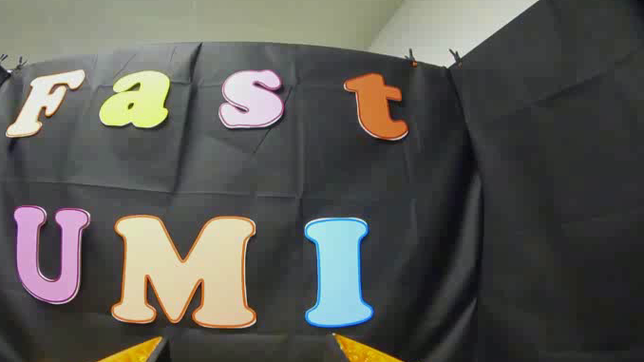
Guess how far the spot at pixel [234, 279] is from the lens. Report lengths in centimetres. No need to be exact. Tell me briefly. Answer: The spot at pixel [234, 279] sits 68 centimetres from the camera.
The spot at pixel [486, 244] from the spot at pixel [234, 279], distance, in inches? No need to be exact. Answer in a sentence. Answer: The distance separating the spot at pixel [486, 244] and the spot at pixel [234, 279] is roughly 30 inches.
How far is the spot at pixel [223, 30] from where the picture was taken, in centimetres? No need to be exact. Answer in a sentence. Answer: The spot at pixel [223, 30] has a depth from the camera of 241 centimetres.
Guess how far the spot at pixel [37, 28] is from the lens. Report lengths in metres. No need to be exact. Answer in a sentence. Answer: The spot at pixel [37, 28] has a depth from the camera of 1.50 metres.
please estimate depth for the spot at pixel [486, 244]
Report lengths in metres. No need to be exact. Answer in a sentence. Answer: The distance from the camera to the spot at pixel [486, 244] is 0.85 metres.
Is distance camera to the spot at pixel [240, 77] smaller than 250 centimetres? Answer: yes
